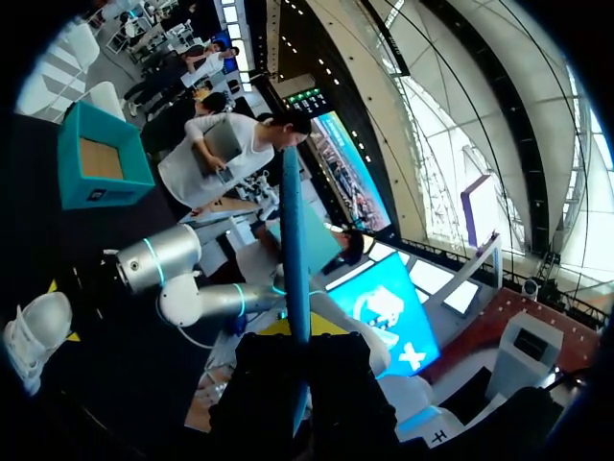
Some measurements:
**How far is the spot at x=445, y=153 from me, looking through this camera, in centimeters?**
458.0

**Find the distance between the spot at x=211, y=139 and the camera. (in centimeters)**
98.4

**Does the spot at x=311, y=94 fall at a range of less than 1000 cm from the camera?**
yes

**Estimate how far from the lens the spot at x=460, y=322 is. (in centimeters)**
178.7

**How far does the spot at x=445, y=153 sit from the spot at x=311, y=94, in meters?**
5.253

